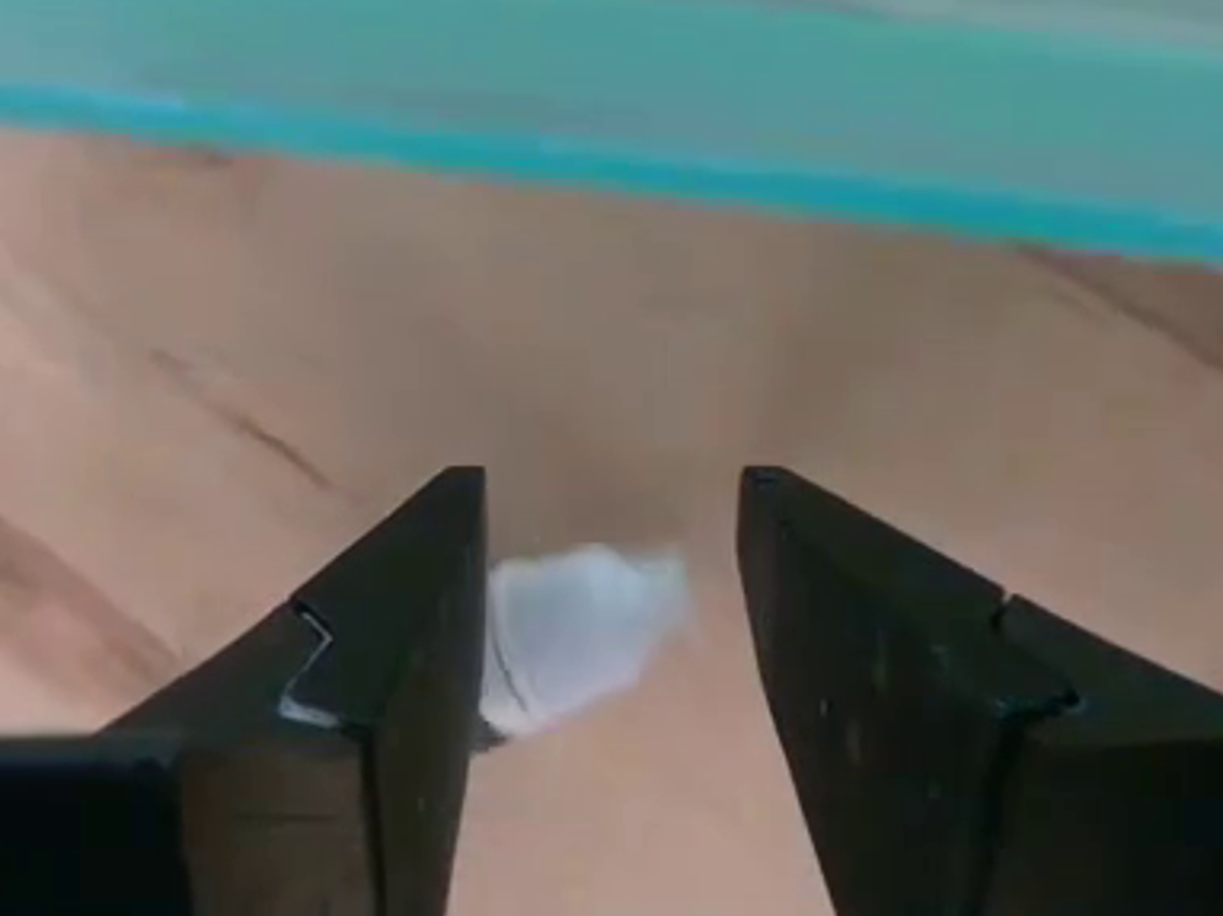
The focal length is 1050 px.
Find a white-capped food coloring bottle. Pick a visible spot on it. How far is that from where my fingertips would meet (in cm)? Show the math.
Where the fingertips would meet: pixel (633, 527), depth ≈ 10.9 cm
White-capped food coloring bottle: pixel (579, 620), depth ≈ 12.0 cm
Ahead = object depth - fingertip depth = 12.0 - 10.9 = 1.1 cm
Right of the fingertips ≈ -0.5 cm
Down from the fingertips ≈ 1.3 cm
Straight-line distance = √(ahead² + right² + down²) = √(1.1² + (-0.5)² + 1.3²) = 1.8 cm
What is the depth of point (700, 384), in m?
0.11
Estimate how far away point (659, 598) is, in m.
0.12
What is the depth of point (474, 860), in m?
0.14
